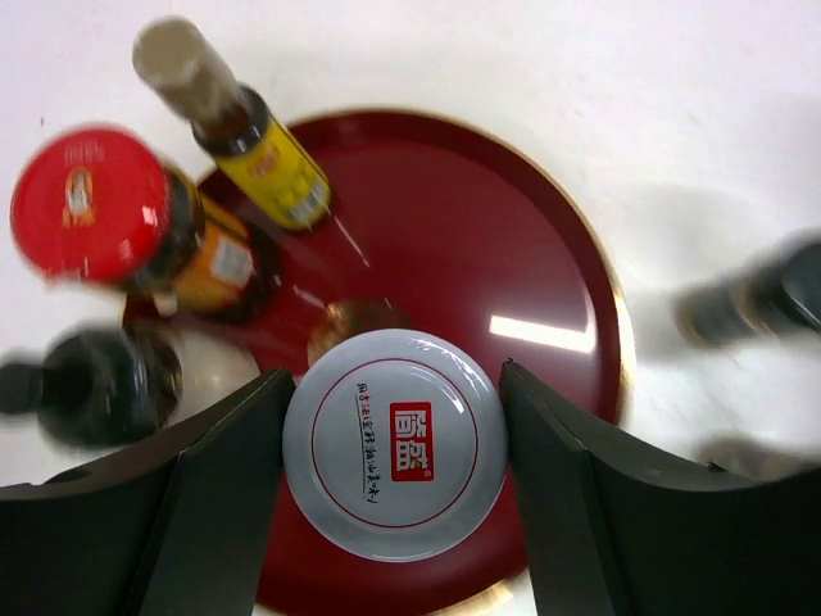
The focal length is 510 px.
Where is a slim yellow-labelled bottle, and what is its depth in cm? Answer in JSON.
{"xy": [235, 127], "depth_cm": 21.6}
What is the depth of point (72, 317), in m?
0.340
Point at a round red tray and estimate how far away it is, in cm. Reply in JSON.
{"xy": [452, 231], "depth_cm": 31.6}
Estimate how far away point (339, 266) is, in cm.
32.1
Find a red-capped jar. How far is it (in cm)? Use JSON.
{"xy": [104, 214], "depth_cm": 19.2}
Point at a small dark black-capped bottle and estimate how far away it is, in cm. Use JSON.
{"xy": [771, 300], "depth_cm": 20.3}
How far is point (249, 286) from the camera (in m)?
0.285
